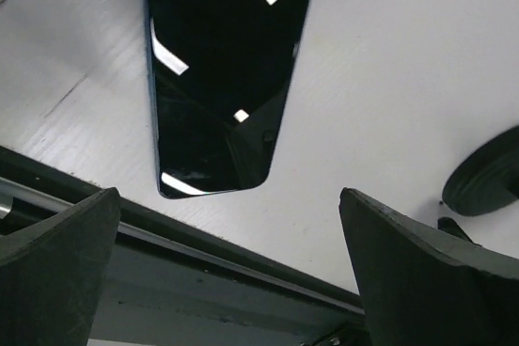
Query: How far apart are the jaw tips and the phone? Tell me briefly.
Result: Close to 0.064m.
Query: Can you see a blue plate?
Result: No.
